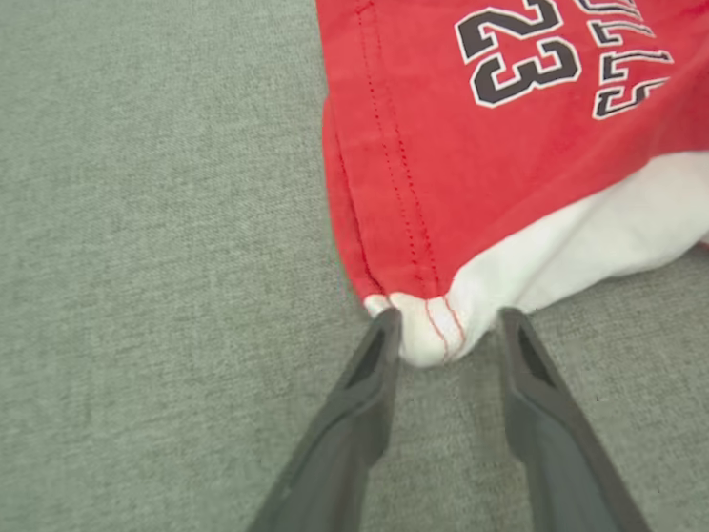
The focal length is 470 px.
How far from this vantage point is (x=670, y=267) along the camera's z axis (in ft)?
0.36

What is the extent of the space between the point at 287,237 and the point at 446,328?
0.05m

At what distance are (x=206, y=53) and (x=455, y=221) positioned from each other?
0.11 meters

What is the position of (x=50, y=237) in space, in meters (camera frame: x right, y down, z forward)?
(-0.081, -0.008, 0.140)

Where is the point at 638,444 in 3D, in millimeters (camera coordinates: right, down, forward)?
(64, 41, 95)

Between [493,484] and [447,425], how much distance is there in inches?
0.62

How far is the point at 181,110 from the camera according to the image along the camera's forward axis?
16.0 cm

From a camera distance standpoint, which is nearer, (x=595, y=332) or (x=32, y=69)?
(x=595, y=332)

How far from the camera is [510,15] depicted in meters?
0.13

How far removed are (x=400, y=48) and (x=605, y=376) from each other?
11.2cm

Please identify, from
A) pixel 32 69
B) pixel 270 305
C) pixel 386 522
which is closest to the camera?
pixel 386 522

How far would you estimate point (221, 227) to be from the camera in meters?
0.13

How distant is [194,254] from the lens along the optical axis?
131mm

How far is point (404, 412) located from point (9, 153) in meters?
0.15

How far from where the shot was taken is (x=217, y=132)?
0.500 ft

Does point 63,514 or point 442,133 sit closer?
point 63,514

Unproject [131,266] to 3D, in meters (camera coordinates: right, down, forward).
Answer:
(-0.057, 0.000, 0.132)

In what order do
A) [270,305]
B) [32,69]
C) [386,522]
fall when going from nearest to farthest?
[386,522] → [270,305] → [32,69]

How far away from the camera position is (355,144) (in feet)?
0.45

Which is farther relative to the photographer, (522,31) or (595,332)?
(522,31)

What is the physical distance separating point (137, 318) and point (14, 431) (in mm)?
35

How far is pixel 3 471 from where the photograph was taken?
0.367 ft

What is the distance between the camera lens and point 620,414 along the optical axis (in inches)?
3.85
